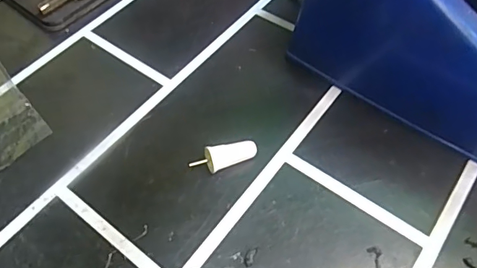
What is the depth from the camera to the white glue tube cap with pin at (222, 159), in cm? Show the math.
Edge pixels: (190, 167), (254, 141)
Actual size across the line of sight ≈ 3.1 cm
Size in pixels = √((254 − 190)² + (167 − 141)²) = 69 px
Focal length ≈ 450 px
Distance from the camera = focal length × actual size ÷ size in pixels = 450 × 3.1 ÷ 69 = 20.2 cm
